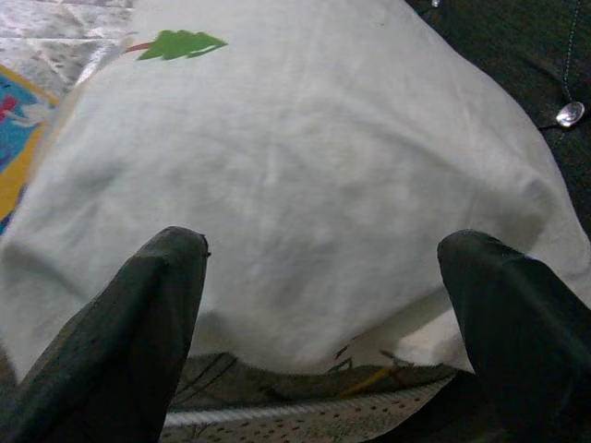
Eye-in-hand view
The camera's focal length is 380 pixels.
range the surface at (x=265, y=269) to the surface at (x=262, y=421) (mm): 141
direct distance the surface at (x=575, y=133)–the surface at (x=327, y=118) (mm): 205
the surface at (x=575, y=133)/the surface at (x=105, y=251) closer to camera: surface at (x=105, y=251)
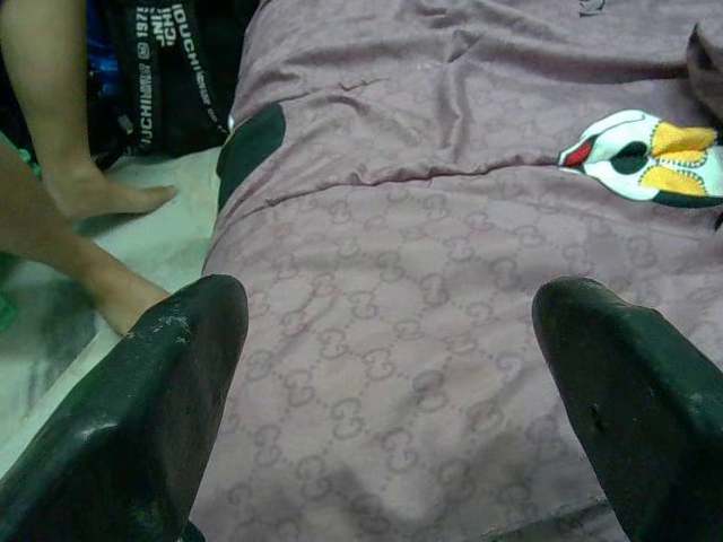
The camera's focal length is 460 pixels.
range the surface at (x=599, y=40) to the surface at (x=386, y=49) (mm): 175
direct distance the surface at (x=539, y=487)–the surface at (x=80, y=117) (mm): 889
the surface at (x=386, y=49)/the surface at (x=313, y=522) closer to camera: surface at (x=313, y=522)
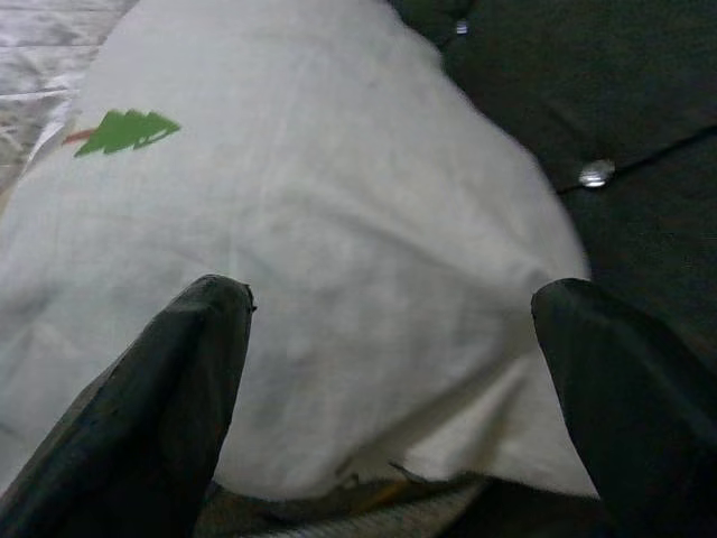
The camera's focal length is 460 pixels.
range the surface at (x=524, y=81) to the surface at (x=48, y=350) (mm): 365
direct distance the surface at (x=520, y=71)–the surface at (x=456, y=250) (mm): 229
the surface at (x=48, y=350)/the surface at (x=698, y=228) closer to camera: surface at (x=48, y=350)
